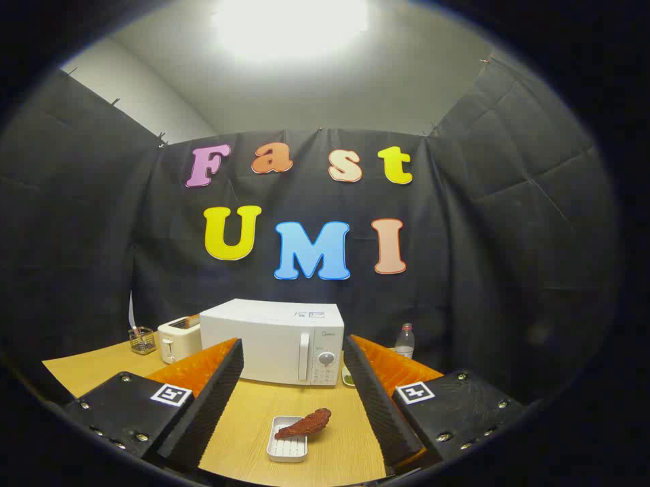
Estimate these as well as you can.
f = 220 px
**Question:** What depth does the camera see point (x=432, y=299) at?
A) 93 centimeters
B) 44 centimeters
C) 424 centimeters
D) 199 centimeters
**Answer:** A

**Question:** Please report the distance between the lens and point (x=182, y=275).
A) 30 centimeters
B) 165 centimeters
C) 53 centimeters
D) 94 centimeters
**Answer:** D

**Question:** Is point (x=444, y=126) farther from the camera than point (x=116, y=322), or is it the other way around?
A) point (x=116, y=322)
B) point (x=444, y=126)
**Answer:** B

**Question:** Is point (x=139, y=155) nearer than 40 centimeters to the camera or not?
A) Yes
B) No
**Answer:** B

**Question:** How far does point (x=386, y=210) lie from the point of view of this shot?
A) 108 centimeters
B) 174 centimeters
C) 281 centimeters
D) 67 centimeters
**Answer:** A

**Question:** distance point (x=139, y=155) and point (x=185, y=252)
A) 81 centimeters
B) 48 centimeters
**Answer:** A

